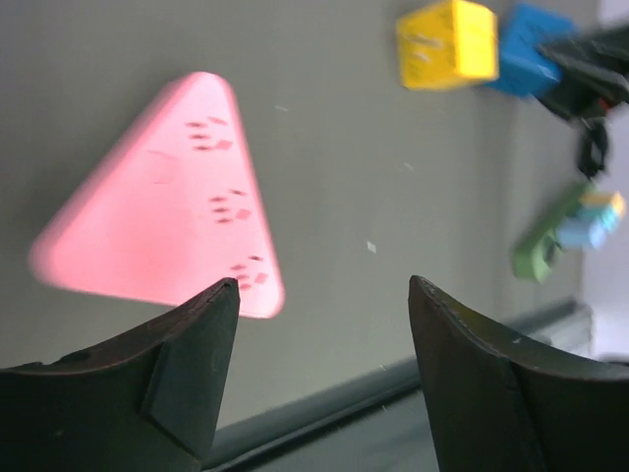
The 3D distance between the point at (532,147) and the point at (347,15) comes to 14.1 inches.
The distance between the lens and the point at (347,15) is 12.2 inches.
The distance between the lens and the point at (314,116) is 11.7 inches.
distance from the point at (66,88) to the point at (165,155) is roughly 2.6 inches
